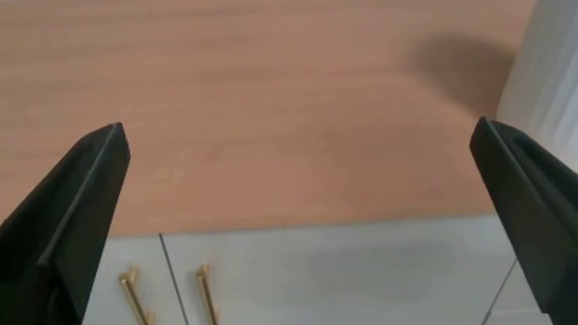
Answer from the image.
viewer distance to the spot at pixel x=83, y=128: 50.1 cm
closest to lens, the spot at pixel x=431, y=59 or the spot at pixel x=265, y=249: The spot at pixel x=265, y=249
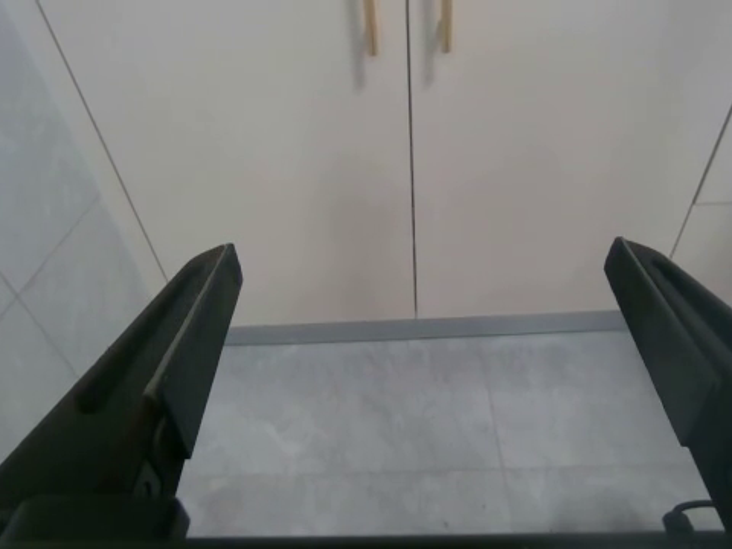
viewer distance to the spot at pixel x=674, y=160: 60.9 cm
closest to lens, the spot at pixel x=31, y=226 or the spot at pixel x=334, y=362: The spot at pixel x=31, y=226
